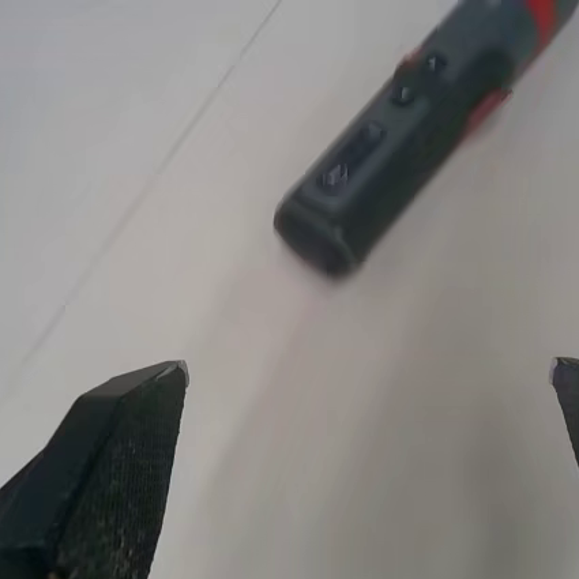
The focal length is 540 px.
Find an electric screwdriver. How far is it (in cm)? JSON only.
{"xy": [443, 89], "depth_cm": 17.8}
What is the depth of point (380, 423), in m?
0.17
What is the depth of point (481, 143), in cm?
20.1
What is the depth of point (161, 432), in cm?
8.9
